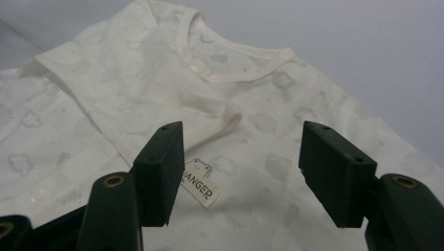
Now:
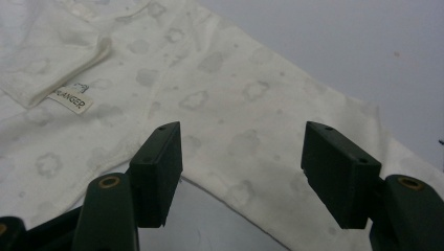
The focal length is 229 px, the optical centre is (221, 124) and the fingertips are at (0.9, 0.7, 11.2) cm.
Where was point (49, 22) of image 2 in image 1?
[172, 80]
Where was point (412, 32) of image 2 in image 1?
out of view
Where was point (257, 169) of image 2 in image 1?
out of view
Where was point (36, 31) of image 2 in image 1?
[155, 87]
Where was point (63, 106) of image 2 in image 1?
[188, 192]
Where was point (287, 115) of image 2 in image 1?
out of view
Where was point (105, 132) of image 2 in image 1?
[232, 234]
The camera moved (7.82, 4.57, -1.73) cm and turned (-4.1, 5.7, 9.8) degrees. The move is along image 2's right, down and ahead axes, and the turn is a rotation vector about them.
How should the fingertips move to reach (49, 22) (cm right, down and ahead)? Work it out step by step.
In image 1: (172, 80)
Lens distortion: small
With the camera's turn undone = (172, 80) rotated by (4.1, -5.7, -9.8) degrees = (138, 73)
Shift in x = 138 − 49 = 89 px
Pixels from centre = 138 − 221 = -83 px
Depth = (focal length × move right − pixels from centre × move ahead) ÷ shift = (229 × 7.82 − (-83) × (-1.73)) ÷ 89 = (1790.78 − 143.59) ÷ 89 = 1647.19 ÷ 89 = 18.5 cm
Right of the camera ≈ -14.1 cm
Down from the camera ≈ -8.4 cm
From the fingertips = (right, down, depth) − fingertips = (-14.1, -8.4, 18.5) − (0.9, 0.7, 11.2) = (-15.0, -9.1, 7.3) cm
Between the fingers? no
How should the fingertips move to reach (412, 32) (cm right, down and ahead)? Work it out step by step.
In image 1: out of view, so can't triangulate
Estimated depth ≈ 17.4 cm
Right of the camera ≈ 14.7 cm
Down from the camera ≈ -7.1 cm
From the fingertips = (right, down, depth) − fingertips = (14.7, -7.1, 17.4) − (0.9, 0.7, 11.2) = (13.8, -7.8, 6.2) cm
Between the fingers? no
